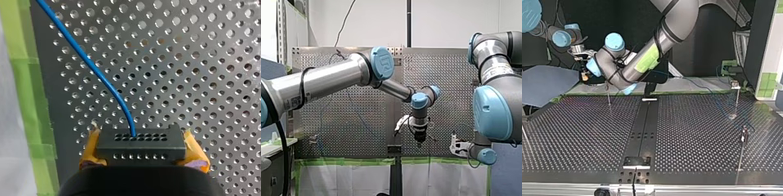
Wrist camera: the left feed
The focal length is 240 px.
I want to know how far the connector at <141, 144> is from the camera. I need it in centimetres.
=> 11.2
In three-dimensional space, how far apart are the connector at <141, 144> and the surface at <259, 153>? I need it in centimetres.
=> 28.4
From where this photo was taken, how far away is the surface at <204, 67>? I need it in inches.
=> 11.8
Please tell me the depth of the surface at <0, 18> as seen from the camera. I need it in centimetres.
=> 31.6
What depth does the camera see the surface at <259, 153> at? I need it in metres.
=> 0.332
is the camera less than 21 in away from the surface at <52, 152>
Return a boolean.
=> true
